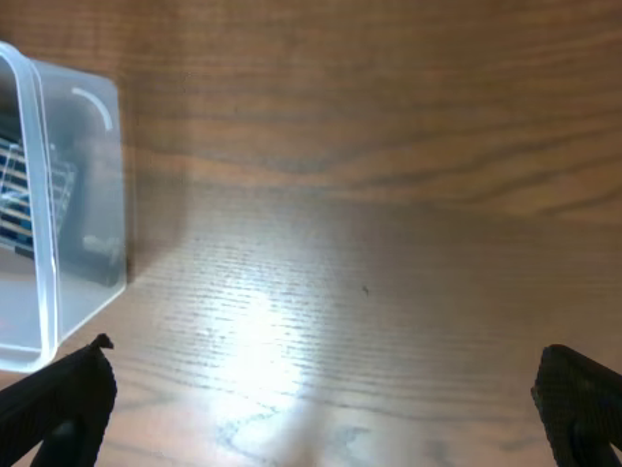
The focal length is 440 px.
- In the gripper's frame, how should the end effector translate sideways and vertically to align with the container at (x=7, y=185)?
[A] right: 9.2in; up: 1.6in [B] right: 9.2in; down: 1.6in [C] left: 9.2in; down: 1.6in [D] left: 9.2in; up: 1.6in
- [C] left: 9.2in; down: 1.6in
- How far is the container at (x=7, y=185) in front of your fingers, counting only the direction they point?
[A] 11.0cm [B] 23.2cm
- [B] 23.2cm
